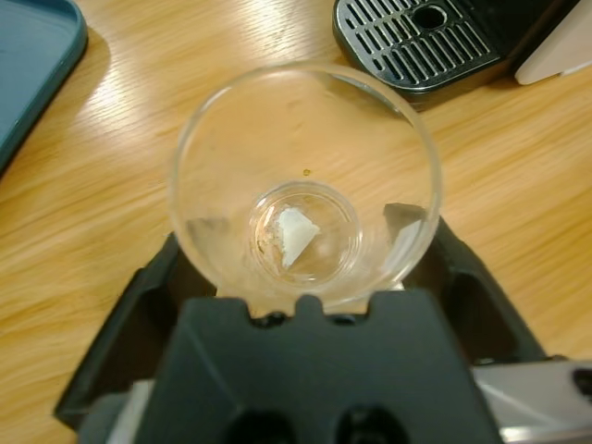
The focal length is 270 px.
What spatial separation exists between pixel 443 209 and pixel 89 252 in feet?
0.65

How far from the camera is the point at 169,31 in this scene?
180 mm

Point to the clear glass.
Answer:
[306, 177]

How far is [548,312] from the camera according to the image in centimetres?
14.6

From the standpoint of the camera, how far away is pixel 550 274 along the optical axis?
0.15 metres

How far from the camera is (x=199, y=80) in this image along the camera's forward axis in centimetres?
17.3

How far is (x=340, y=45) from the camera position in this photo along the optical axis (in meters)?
0.15

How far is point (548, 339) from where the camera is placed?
0.468 ft

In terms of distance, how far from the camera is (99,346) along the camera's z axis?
0.216 feet

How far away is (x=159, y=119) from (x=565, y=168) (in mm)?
249

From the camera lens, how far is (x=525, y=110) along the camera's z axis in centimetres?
17.2

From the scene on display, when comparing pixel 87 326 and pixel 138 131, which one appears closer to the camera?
pixel 87 326

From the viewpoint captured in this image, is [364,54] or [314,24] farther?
[314,24]

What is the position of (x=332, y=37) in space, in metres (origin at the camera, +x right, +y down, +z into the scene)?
(0.020, -0.134, 0.181)

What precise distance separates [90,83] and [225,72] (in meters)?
0.09

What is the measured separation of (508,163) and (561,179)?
0.110 feet

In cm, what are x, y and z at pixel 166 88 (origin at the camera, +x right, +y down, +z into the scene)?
(-8.5, -9.5, 17.1)

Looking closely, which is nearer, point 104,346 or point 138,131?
point 104,346
